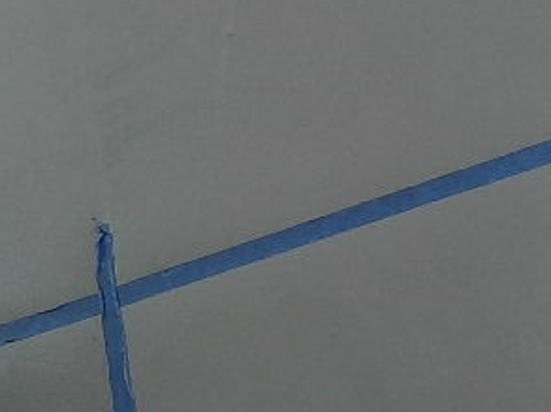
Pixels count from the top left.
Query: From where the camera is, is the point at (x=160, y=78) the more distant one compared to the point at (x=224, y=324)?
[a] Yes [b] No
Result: a
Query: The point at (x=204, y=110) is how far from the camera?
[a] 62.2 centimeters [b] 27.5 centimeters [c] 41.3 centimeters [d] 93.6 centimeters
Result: c
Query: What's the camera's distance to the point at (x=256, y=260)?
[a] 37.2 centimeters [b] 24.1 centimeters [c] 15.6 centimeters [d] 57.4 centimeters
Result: a
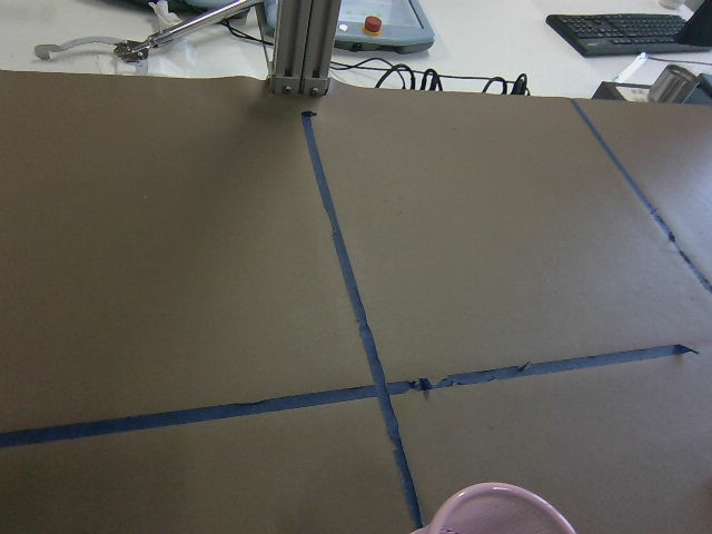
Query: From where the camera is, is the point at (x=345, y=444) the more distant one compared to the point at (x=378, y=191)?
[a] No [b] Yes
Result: a
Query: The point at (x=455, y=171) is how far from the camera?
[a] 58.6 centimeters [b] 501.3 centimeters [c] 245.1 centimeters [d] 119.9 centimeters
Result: a
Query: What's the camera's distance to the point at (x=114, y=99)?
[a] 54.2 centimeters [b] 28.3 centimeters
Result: a
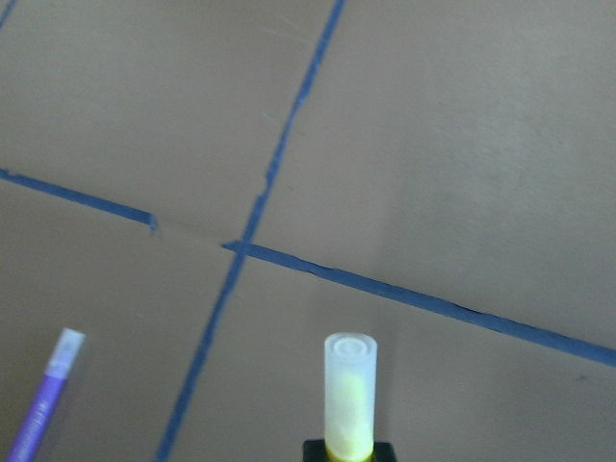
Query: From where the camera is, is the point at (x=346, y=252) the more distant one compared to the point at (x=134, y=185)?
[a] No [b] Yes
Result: a
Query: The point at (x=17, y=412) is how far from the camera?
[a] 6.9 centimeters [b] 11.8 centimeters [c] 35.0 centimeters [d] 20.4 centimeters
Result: c
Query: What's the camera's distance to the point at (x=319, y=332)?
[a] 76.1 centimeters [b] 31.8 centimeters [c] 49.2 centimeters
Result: b
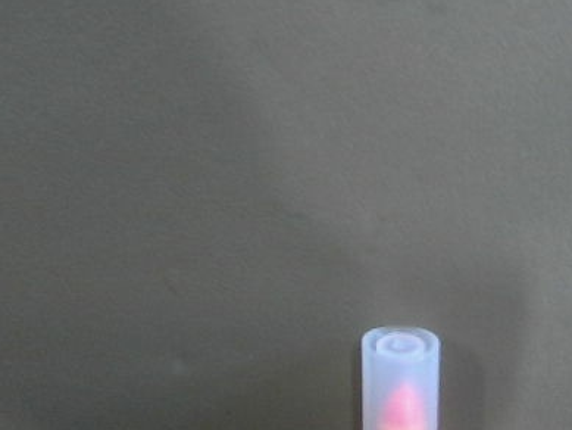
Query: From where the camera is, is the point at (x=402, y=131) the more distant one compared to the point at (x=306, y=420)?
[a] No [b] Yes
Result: a
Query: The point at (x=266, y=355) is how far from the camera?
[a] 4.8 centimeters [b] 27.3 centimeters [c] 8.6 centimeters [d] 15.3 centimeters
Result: d
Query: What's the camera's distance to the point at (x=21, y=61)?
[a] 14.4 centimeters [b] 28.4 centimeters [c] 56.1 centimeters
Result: a
